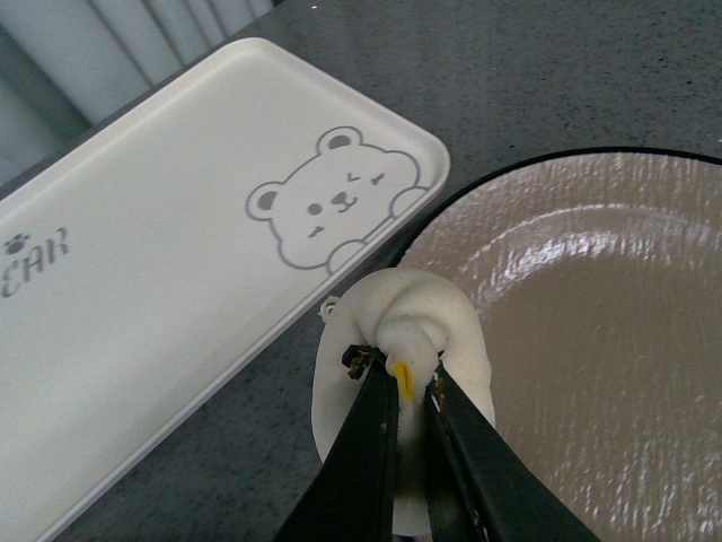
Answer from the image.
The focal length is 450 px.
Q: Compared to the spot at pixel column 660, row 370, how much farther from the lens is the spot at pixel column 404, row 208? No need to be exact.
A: approximately 103 millimeters
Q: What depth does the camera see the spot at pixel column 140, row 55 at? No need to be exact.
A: approximately 403 millimeters
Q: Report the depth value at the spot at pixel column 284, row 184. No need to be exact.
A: approximately 335 millimeters
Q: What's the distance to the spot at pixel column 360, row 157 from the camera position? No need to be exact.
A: approximately 332 millimeters
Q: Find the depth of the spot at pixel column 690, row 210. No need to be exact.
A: approximately 210 millimeters
